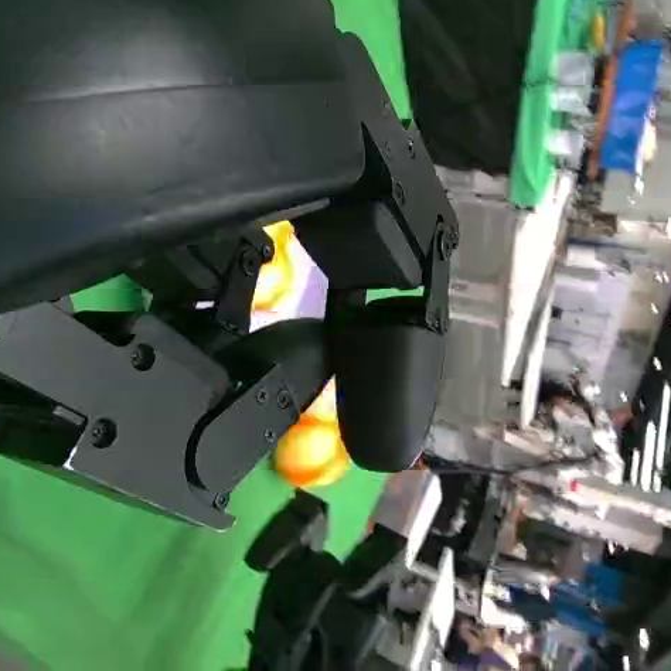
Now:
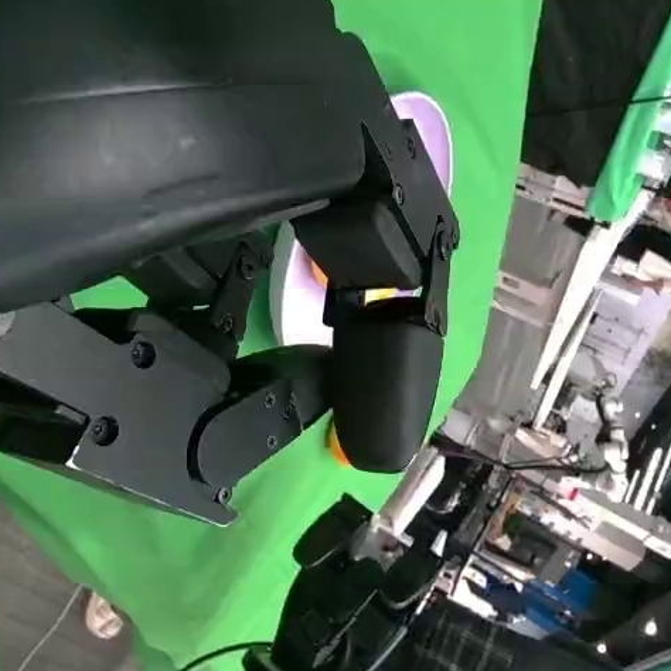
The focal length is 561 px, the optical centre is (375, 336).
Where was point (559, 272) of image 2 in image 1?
[501, 266]
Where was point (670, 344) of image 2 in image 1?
[638, 324]
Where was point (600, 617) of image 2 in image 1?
[633, 607]
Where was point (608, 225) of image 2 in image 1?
[532, 209]
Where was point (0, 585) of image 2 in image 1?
out of view
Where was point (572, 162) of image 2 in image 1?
[485, 155]
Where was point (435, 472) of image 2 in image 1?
[432, 493]
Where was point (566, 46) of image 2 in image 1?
[451, 47]
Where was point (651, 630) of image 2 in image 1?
out of view
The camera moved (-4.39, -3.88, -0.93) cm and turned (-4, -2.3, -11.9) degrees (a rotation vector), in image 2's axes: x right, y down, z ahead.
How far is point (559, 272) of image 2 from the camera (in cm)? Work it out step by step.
Same point in image 1: (501, 266)
Lens distortion: small
Without the rotation = (501, 266) rotated by (4, 2.3, 11.9) degrees = (542, 256)
Shift in x = 542 - 559 = -17 px
Pixels from centre = 542 - 375 = 167 px
Depth = (focal length * move right - pixels from centre * move ahead) / shift = (561 * (-4.39) - 167 * (-0.93)) / (-17) = (-2462.79 - (-155.31)) / (-17) = -2307.48 / (-17) = 135.7 cm
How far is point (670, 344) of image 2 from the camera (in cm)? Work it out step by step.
Same point in image 1: (638, 324)
Lens distortion: small
Without the rotation = (638, 324) rotated by (4, 2.3, 11.9) degrees = (667, 342)
Shift in x = 667 - 670 = -3 px, too small to triangulate
Depth ≈ 490.7 cm
